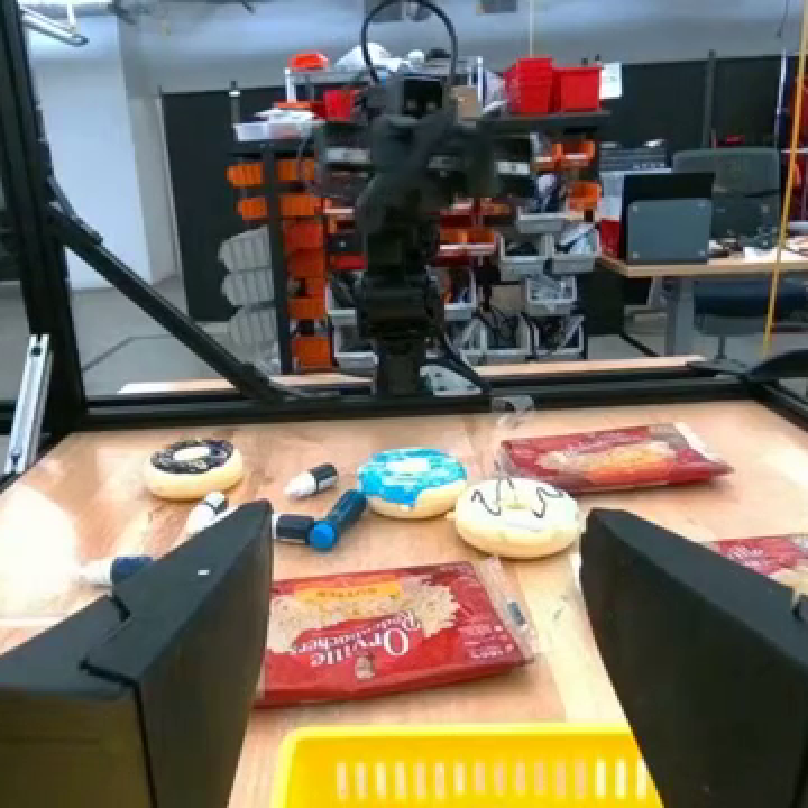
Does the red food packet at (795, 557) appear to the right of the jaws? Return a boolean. true
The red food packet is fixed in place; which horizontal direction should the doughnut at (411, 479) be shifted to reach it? right
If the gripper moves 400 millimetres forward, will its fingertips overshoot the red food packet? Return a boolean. true
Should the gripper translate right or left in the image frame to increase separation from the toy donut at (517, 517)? left
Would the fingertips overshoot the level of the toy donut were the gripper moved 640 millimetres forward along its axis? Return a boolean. true
